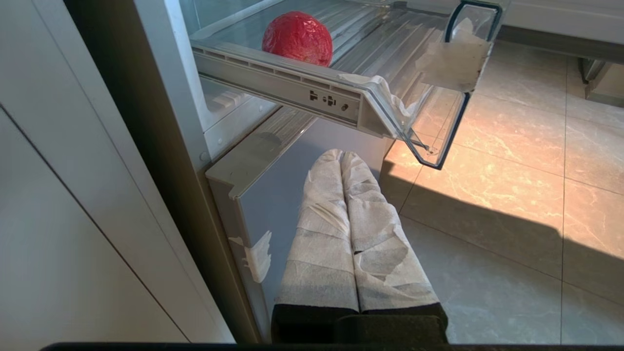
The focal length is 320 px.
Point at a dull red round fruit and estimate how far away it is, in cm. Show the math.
Location: (298, 37)
Edges: (266, 27), (331, 44)
Size in the image = sqrt((331 - 266)^2 + (44 - 27)^2) = 67 px
Actual size: about 7.1 cm
Distance from the camera = focal length * actual size / size in the image = 320 * 7.1 / 67 = 33.9 cm
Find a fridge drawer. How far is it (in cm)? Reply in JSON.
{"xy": [358, 89], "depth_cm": 26.1}
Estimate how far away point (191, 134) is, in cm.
31.3
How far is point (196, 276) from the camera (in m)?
0.459
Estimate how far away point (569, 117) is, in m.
1.864
